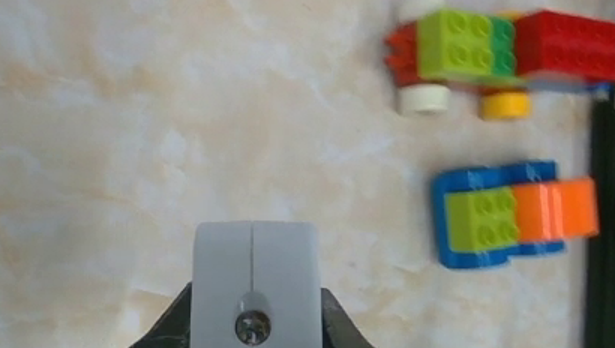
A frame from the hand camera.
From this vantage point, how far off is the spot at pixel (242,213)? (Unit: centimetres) Approximately 32.1 centimetres.
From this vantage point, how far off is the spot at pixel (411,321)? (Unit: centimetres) Approximately 37.0 centimetres.
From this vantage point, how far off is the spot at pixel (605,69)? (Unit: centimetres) Approximately 36.7 centimetres.
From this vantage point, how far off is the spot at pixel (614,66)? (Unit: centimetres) Approximately 36.9 centimetres.
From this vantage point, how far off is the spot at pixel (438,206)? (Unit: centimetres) Approximately 37.2 centimetres.
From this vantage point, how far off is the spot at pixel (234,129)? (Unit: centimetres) Approximately 32.2 centimetres.
